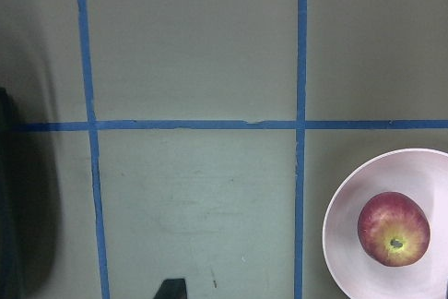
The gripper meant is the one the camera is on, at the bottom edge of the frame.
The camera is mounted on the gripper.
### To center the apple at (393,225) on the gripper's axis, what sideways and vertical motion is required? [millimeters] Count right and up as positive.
(+91, -59)

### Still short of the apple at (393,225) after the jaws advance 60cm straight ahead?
no

